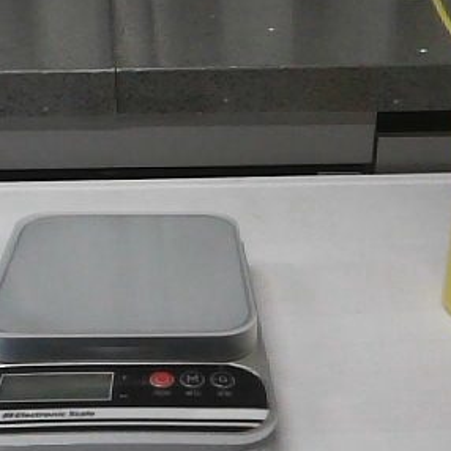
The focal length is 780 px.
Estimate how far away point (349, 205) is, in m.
0.60
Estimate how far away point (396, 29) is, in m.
1.24
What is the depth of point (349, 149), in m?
0.67
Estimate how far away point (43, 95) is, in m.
0.63
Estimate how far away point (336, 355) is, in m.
0.42
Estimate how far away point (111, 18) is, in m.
1.22
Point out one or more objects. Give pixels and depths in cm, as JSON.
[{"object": "grey stone counter ledge", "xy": [248, 44], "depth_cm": 129.1}, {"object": "silver digital kitchen scale", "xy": [115, 347], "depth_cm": 38.6}]
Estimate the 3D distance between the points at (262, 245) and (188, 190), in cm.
12.0
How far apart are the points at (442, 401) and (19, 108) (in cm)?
40.2
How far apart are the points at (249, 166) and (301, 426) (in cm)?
34.1
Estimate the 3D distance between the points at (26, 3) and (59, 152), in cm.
66.7
